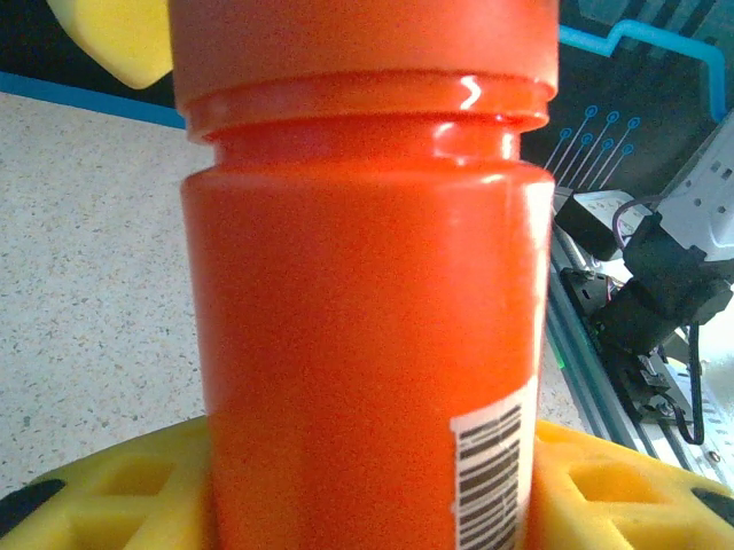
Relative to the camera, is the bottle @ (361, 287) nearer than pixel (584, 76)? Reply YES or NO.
YES
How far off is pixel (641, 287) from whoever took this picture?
Estimated at 0.437 metres.
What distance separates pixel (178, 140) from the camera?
About 0.538 metres.
